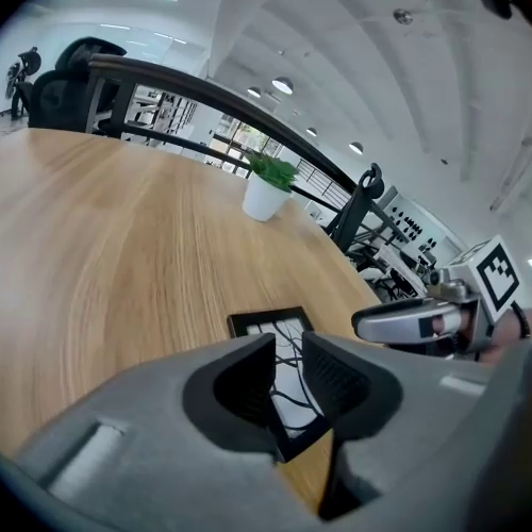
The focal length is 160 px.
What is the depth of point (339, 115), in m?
4.78
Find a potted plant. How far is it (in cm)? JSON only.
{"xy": [271, 179], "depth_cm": 32.6}
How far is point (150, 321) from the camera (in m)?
0.12
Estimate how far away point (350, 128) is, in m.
5.31
